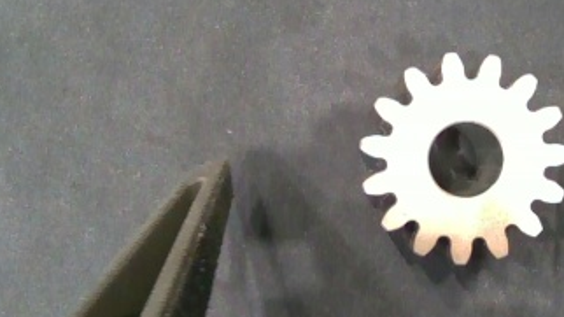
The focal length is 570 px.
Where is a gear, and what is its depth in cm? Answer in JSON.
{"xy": [456, 102], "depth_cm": 11.3}
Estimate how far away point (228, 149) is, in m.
0.138
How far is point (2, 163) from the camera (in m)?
0.136
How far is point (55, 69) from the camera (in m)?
0.135
